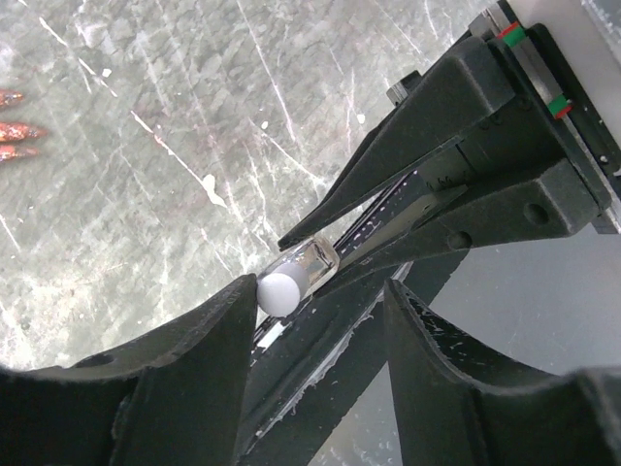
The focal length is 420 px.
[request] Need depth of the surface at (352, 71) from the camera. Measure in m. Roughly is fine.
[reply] 0.45 metres.
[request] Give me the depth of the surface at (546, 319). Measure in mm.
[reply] About 513 millimetres from the camera.
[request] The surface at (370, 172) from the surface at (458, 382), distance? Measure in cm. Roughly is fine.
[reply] I'd say 11 centimetres.
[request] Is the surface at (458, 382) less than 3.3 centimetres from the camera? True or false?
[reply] False
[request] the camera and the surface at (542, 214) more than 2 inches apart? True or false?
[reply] True
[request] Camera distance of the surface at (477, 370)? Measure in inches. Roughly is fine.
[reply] Roughly 3 inches from the viewpoint.
